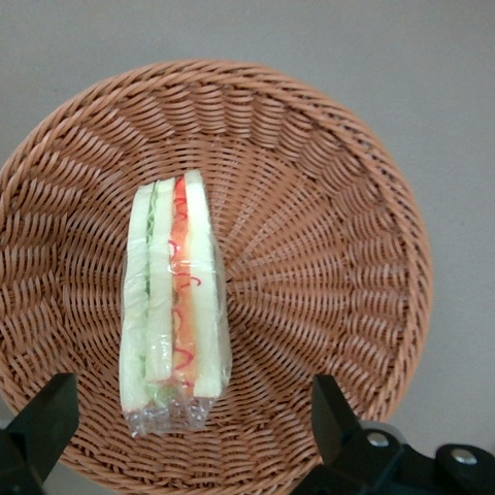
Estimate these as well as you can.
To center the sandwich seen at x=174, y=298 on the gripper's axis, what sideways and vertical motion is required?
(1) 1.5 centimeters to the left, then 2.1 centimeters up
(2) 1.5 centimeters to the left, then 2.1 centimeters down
1
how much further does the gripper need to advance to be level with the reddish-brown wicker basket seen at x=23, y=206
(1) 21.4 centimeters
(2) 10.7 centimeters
2
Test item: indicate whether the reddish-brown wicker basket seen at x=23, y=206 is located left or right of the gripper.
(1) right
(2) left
2
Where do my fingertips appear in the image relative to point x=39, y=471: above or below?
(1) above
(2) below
1
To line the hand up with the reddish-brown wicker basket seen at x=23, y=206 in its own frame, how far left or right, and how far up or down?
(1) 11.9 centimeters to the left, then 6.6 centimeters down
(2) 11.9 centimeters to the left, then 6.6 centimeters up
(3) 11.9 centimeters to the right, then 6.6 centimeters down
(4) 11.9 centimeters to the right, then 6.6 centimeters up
2
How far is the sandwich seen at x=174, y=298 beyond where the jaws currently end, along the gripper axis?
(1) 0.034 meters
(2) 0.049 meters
2
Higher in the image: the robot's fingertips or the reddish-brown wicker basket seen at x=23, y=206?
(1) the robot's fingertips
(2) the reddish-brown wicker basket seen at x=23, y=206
2
